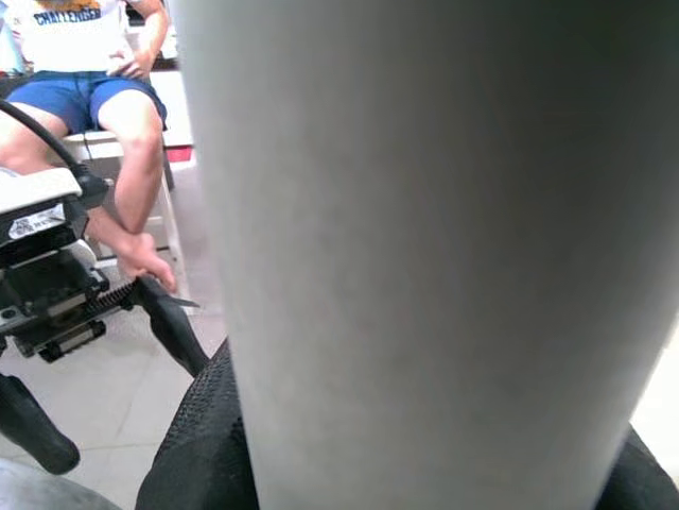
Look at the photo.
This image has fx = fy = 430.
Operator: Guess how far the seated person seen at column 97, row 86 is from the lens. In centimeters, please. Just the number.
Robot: 106.7
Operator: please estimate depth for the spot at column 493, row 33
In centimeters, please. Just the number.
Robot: 3.7
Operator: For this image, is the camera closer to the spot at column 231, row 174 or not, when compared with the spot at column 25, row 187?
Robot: Yep.
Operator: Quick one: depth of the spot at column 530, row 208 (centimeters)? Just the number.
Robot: 4.2
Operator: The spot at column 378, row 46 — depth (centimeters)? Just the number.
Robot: 3.9
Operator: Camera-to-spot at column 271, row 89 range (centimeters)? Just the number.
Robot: 4.2
